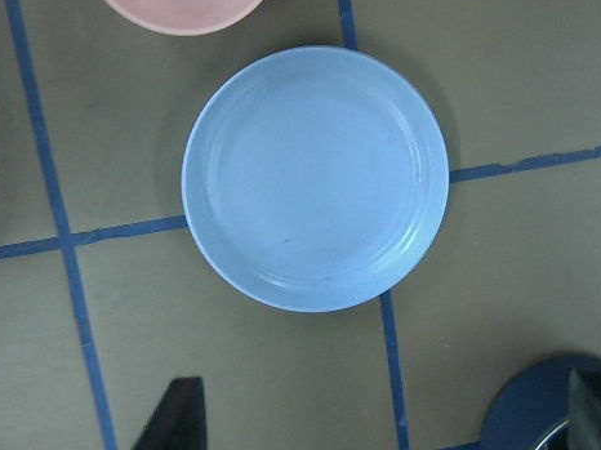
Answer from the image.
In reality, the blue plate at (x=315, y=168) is 20.0 cm wide.
